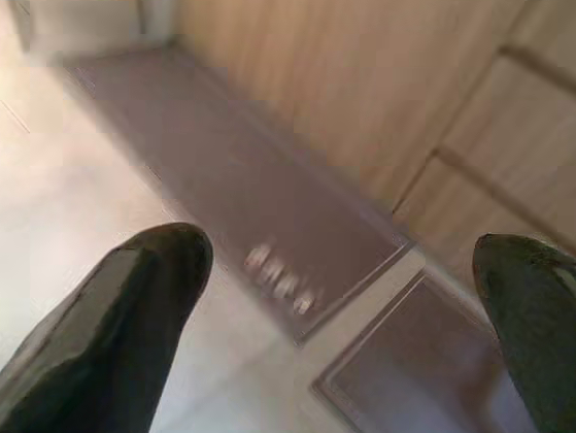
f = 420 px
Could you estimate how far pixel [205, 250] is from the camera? Estimated at 10.9 cm.
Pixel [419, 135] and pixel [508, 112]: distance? It comes to 20.6 cm.
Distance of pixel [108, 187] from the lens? 97.1 cm from the camera.
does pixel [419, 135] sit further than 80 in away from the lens No.
